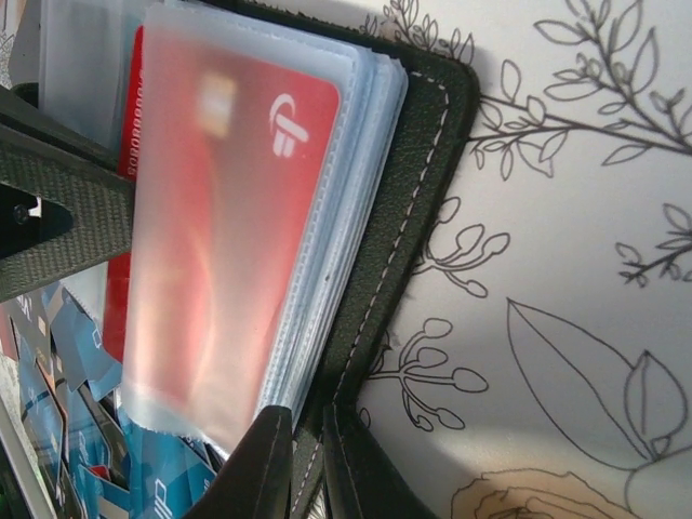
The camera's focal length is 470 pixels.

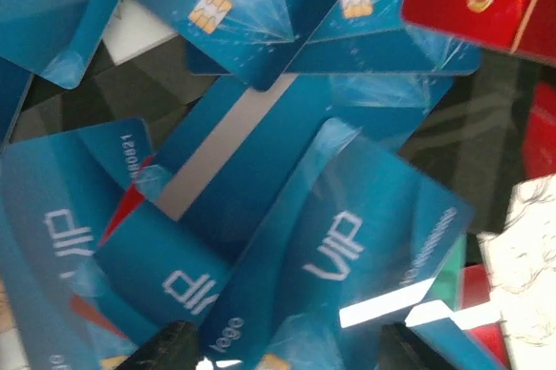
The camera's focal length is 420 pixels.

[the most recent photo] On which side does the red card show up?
right
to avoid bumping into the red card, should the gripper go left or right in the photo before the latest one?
right
